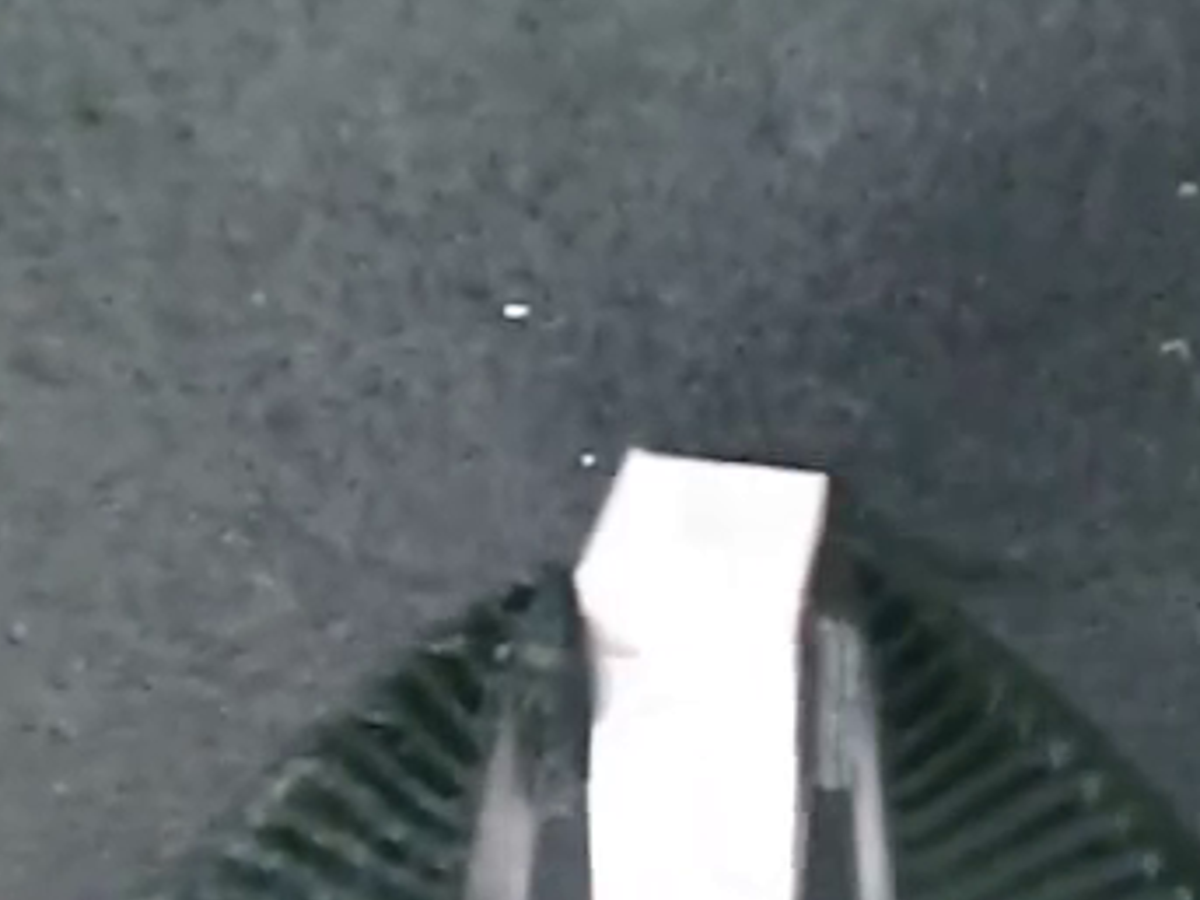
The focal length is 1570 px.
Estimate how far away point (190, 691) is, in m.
0.144
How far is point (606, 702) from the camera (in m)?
0.127
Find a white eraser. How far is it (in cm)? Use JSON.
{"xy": [697, 807], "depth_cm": 13.2}
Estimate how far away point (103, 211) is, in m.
0.120
